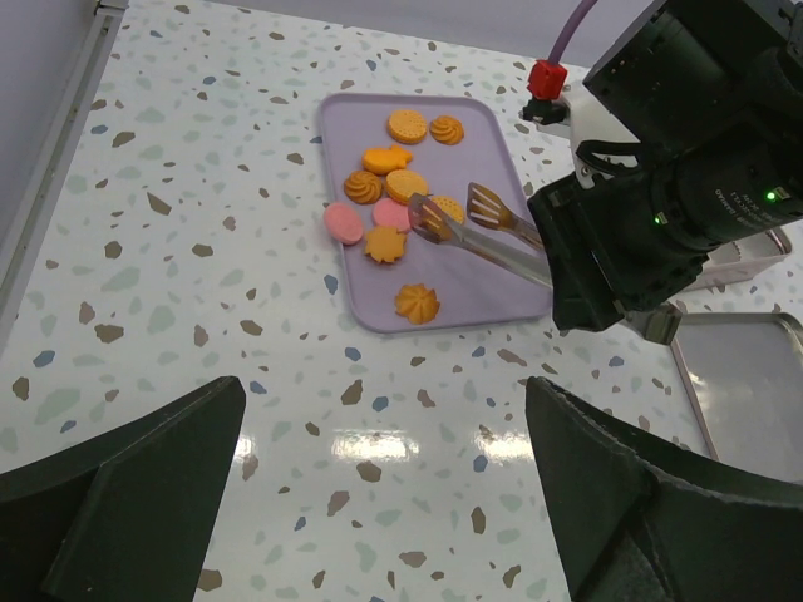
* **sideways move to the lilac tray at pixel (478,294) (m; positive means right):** 0.08
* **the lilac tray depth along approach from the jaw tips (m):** 0.26
